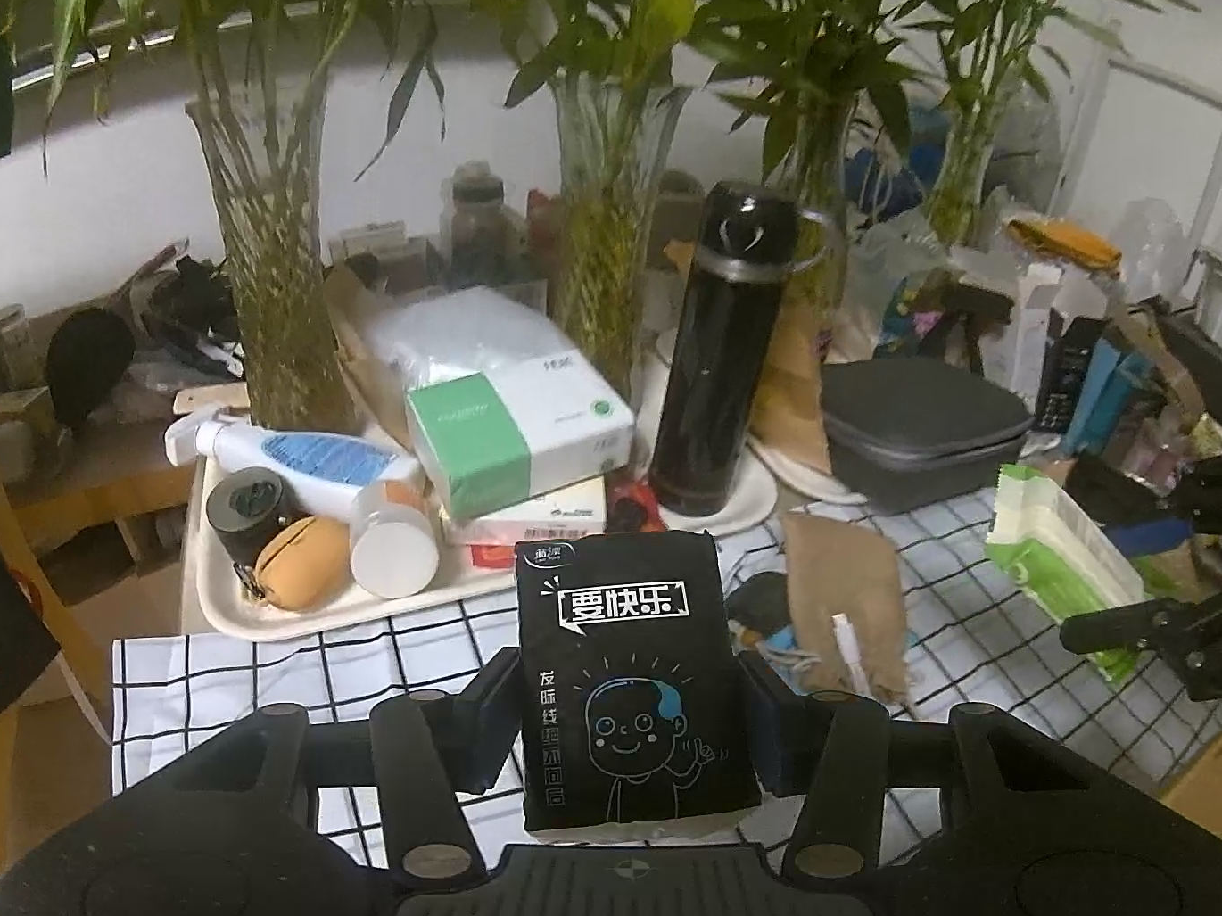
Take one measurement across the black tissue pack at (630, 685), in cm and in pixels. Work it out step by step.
Actual size ≈ 4.7 cm
Endpoints: (522, 689), (741, 682)
Apparent size = √((741 − 522)² + (689 − 682)²) = 219 px
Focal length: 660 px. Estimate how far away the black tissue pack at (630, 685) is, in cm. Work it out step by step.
Depth = focal length × actual size / apparent size = 660 × 4.7 / 219 = 14.2 cm
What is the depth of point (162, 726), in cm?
29.8
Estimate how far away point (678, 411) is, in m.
0.459
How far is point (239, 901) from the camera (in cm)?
4.7
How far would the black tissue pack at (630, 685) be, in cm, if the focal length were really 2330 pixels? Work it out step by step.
Depth = focal length × actual size / apparent size = 2330 × 4.7 / 219 = 50.0 cm
